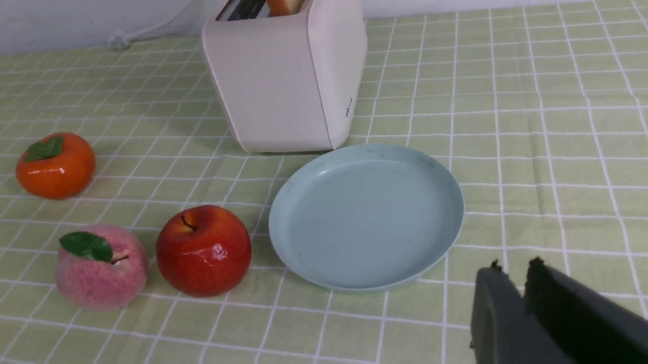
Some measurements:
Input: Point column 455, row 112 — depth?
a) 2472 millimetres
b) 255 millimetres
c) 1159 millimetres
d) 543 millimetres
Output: d
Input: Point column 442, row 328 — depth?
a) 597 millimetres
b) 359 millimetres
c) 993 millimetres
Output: b
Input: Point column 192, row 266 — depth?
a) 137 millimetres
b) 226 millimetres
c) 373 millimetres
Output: c
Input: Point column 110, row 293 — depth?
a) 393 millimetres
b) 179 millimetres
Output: a
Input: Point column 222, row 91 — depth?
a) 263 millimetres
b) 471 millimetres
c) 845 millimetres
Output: b
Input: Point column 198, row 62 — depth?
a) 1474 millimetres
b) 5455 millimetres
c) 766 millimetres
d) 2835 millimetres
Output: c
